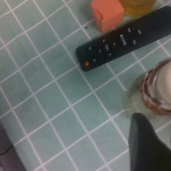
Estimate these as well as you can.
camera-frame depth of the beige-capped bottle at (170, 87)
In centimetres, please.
15.5
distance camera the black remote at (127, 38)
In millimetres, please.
335
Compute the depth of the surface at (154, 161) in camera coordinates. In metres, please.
0.070
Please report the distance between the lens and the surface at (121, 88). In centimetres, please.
33.4
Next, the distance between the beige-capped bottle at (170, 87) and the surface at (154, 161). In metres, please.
0.096
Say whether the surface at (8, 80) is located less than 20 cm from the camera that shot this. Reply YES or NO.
NO
